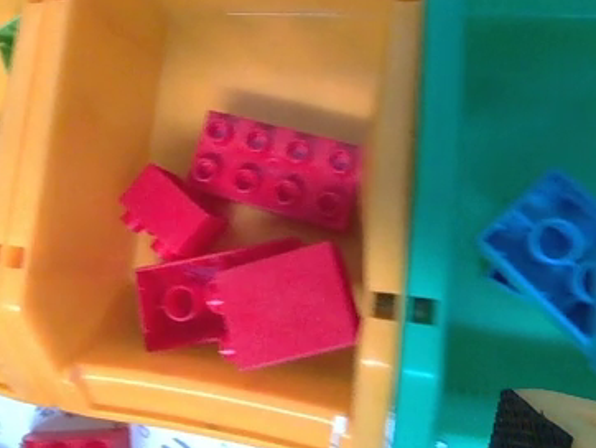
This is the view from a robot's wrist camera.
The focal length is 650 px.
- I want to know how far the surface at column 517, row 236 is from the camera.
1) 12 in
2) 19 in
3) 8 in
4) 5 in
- 3)
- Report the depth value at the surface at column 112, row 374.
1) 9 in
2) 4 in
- 1)
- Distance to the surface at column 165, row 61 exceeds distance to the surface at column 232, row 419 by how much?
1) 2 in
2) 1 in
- 1)
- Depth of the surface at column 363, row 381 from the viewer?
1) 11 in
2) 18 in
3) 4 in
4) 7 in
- 4)
